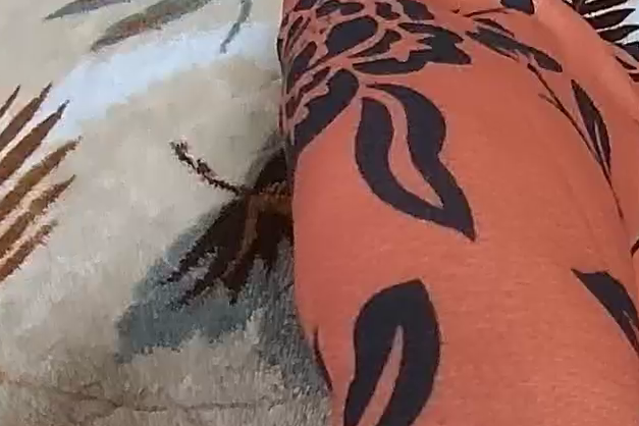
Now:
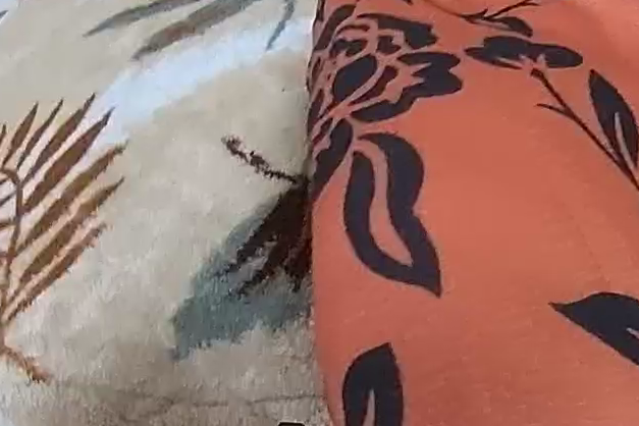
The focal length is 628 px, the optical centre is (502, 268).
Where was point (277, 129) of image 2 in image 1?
[225, 137]
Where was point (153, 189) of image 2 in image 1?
[103, 189]
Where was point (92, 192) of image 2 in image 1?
[44, 187]
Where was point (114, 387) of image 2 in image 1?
[62, 389]
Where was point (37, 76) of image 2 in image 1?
out of view
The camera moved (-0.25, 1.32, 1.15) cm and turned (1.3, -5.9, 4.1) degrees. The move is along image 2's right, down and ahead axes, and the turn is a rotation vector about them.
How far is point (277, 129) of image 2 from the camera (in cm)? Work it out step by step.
Match in image 1: (225, 137)
Lens distortion: too large to triangulate
Depth ≈ 21.0 cm
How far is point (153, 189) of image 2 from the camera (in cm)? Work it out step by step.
Match in image 1: (103, 189)
Lens distortion: too large to triangulate
Depth ≈ 19.0 cm
